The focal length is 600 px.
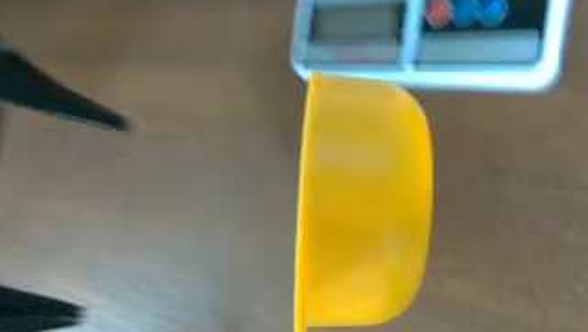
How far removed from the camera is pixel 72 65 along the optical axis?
0.53 metres

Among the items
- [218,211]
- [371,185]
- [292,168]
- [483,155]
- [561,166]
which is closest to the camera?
[371,185]

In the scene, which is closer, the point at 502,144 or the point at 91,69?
the point at 502,144

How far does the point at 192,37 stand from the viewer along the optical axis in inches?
17.86

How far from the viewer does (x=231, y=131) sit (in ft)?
1.34

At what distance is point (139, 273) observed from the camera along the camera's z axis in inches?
16.73

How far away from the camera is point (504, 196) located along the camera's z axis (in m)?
0.30

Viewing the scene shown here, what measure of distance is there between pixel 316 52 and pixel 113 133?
19.7cm

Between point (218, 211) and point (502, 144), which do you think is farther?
point (218, 211)

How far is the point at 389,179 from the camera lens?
0.13m

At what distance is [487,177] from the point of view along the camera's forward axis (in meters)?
0.30

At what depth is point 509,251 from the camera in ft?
0.95

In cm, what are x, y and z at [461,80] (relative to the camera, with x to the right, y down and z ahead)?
(8.7, -4.4, 31.0)

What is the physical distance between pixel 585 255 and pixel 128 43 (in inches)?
14.87

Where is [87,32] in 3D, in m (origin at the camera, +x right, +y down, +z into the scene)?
(-0.178, -0.115, 0.530)

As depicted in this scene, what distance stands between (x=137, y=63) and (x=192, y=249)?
0.17 m

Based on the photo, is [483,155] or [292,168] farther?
[292,168]

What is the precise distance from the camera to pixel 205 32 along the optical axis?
44.8 cm

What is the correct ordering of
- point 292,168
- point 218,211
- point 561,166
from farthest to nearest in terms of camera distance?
point 218,211 → point 292,168 → point 561,166

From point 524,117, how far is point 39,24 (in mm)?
463

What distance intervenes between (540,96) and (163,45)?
0.29 metres

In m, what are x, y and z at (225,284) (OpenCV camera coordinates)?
(-0.043, 0.076, 0.380)

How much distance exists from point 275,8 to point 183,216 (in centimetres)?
15.6
